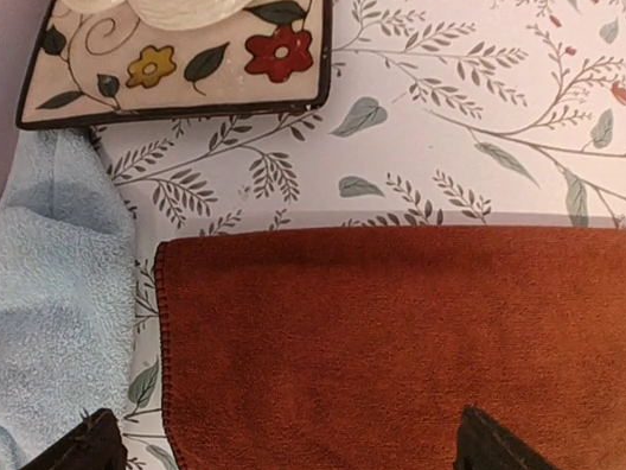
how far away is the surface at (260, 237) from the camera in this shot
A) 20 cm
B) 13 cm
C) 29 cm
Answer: A)
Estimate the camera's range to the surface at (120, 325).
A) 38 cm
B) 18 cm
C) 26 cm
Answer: B)
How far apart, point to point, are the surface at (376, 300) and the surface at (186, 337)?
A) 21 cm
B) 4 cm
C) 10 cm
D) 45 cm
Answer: C)
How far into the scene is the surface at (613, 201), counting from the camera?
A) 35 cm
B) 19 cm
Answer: B)
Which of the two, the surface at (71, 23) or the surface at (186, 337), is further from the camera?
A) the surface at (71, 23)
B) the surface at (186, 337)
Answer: A)
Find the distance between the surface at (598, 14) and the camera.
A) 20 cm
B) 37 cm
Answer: A)
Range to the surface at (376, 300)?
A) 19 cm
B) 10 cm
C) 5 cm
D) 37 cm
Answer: A)
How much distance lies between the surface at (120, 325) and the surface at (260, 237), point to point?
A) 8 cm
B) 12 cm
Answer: A)
